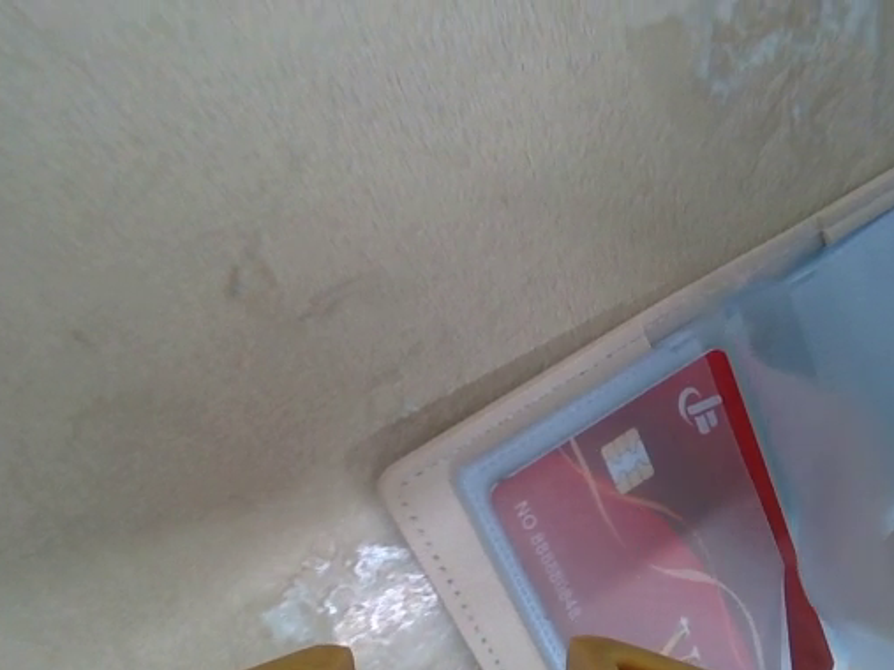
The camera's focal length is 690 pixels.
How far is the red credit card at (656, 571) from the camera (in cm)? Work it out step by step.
Actual size: about 5.4 cm
Edges: (552, 622), (781, 511)
Size in pixels = sqrt((781 - 552)^2 + (622 - 511)^2) = 254 px
Distance from the camera = focal length * actual size / size in pixels = 690 * 5.4 / 254 = 14.7 cm
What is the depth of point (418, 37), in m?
0.112
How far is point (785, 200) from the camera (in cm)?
13.7
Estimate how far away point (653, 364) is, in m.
0.131
